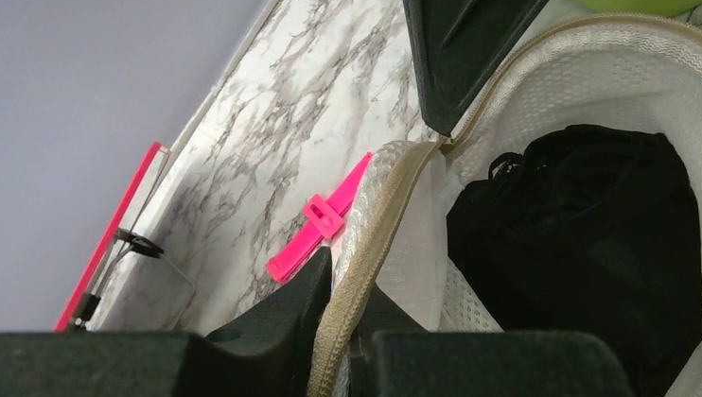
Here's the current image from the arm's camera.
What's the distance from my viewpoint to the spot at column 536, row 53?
Depth: 17.2 centimeters.
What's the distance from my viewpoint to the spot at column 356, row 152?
Depth: 43.2 centimeters.
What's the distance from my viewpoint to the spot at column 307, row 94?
Depth: 51.2 centimeters.
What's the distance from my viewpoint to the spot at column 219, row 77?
Depth: 65.1 centimeters.
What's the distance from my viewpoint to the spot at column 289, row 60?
Depth: 56.0 centimeters.
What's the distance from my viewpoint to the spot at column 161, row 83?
Depth: 60.7 centimeters.
